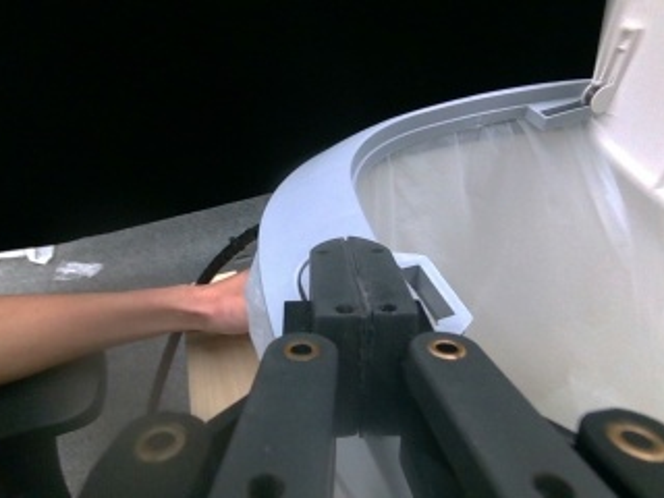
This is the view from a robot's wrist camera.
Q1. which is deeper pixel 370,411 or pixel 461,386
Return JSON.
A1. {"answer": "pixel 370,411"}

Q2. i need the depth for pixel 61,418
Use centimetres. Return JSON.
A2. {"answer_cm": 34.9}

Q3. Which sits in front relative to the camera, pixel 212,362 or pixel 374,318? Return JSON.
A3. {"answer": "pixel 374,318"}

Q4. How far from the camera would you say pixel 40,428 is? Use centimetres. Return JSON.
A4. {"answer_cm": 34.5}

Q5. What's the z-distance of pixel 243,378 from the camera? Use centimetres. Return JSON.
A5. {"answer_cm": 40.7}

